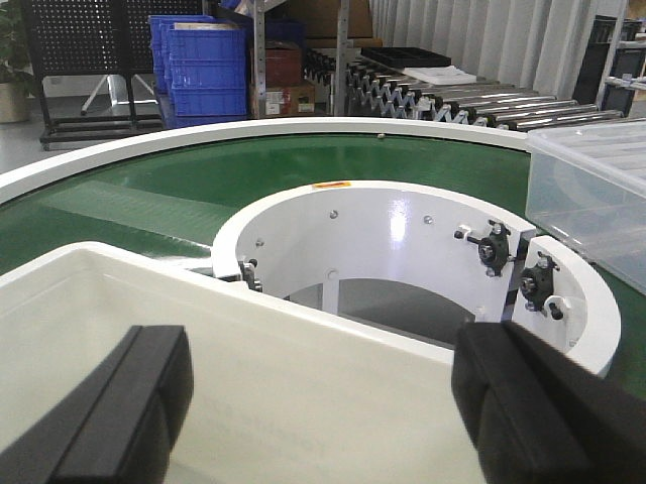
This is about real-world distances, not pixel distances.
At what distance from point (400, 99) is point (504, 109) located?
1.878ft

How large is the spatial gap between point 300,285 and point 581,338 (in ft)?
2.028

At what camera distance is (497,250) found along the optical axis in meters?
0.942

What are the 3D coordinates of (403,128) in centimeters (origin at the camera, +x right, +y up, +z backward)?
(25.1, 31.3, -158.4)

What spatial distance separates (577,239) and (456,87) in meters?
1.744

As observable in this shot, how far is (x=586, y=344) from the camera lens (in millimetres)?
623

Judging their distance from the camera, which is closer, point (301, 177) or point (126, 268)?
point (126, 268)

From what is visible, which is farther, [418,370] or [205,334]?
[205,334]

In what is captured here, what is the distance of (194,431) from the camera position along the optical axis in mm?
463

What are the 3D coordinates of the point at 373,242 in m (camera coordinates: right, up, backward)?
(0.112, -0.035, -1.123)

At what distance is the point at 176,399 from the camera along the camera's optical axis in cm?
10.5

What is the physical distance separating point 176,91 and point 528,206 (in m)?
2.528

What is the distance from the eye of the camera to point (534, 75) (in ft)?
8.503

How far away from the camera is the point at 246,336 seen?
0.381 m

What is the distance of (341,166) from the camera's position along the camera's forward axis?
1310 millimetres

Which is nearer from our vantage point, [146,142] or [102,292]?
[102,292]

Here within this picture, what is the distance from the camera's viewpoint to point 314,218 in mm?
1068

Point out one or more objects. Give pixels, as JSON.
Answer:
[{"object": "clear plastic tote", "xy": [596, 193]}]
